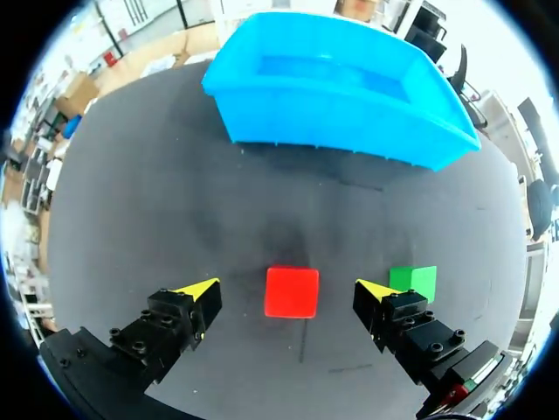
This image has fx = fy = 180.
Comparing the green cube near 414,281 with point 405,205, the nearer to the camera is the green cube near 414,281.
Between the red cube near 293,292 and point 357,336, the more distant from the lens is point 357,336.
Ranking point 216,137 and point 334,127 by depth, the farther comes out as point 216,137.
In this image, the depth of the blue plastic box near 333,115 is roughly eleven centimetres.
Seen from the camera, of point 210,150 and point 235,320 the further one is point 210,150.
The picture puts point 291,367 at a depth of eleven centimetres.
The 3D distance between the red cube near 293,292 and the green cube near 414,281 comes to nine centimetres.
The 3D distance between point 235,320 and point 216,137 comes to fifteen centimetres.
